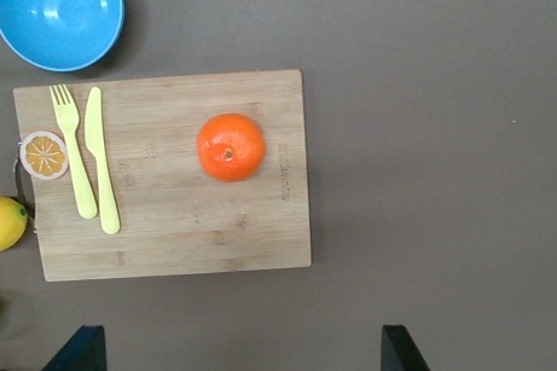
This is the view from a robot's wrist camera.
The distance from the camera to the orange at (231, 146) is 493 mm.
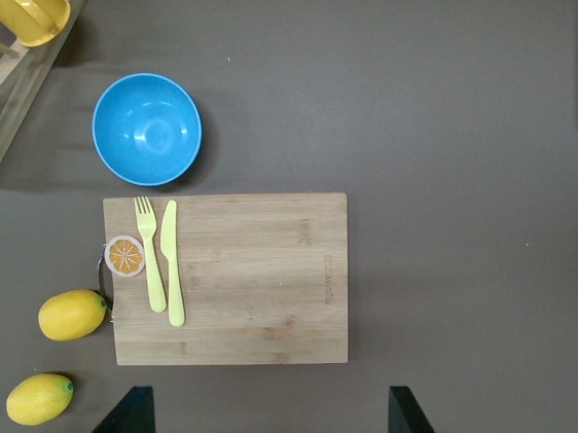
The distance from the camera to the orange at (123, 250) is 541 mm.
